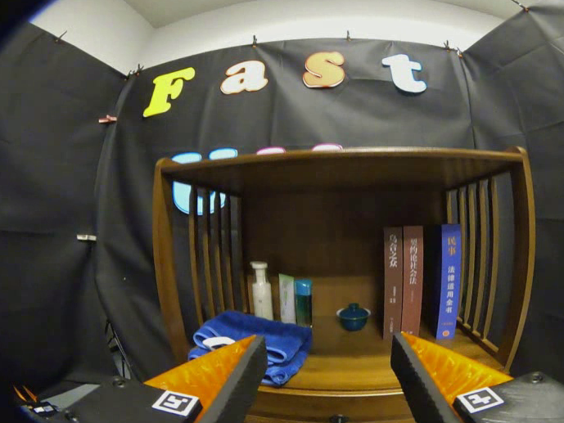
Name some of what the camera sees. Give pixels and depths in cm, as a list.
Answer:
- folded blue towel [286, 340]: 39.4 cm
- wooden cabinet [343, 249]: 66.5 cm
- small teal lidded pot [354, 317]: 51.7 cm
- drawer [331, 410]: 28.4 cm

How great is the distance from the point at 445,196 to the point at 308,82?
3.104 feet

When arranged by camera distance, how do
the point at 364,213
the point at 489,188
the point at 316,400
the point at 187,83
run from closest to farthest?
the point at 316,400
the point at 489,188
the point at 364,213
the point at 187,83

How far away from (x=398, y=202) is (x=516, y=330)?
1.522ft

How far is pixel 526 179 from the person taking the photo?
26.2 cm

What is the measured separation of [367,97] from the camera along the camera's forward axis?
3.605 feet

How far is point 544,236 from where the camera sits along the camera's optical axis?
0.57m

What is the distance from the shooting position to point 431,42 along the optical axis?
43.03 inches

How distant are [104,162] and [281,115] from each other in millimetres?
1059

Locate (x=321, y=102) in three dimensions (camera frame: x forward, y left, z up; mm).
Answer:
(1137, -161, 580)

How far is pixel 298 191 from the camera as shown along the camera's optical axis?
65.8cm

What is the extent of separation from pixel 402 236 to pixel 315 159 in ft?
0.85

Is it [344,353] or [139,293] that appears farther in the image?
[139,293]

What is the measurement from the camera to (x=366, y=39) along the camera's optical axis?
116.3 cm

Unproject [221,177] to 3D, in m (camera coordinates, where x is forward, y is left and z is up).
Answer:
(0.475, 0.111, 0.070)

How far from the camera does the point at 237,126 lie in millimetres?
1195

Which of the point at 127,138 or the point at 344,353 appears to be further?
the point at 127,138

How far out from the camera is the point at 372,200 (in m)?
0.66
